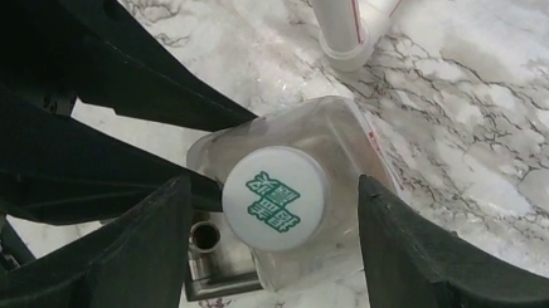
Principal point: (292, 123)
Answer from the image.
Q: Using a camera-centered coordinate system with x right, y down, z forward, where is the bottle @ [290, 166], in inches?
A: 0.0, 0.5, 5.4
